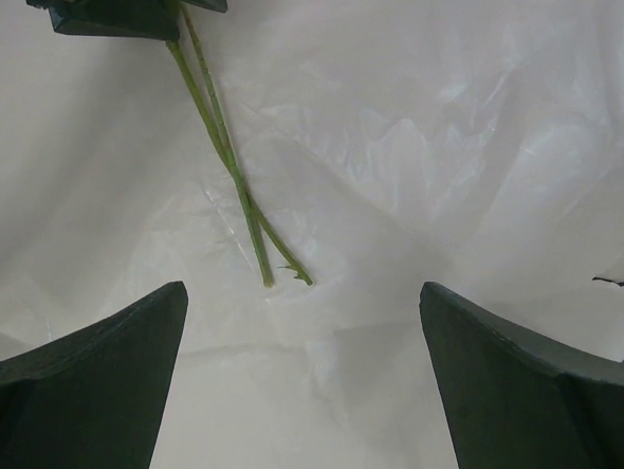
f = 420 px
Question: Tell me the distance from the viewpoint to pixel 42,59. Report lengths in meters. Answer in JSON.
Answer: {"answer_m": 0.336}

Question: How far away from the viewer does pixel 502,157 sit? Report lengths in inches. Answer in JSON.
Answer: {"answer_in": 11.0}

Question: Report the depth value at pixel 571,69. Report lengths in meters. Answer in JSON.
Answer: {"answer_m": 0.275}

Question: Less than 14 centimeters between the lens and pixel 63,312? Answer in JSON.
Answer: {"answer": false}

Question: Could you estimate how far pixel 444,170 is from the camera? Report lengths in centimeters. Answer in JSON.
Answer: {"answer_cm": 28.4}

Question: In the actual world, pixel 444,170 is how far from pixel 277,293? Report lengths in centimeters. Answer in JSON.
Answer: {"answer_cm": 14.4}

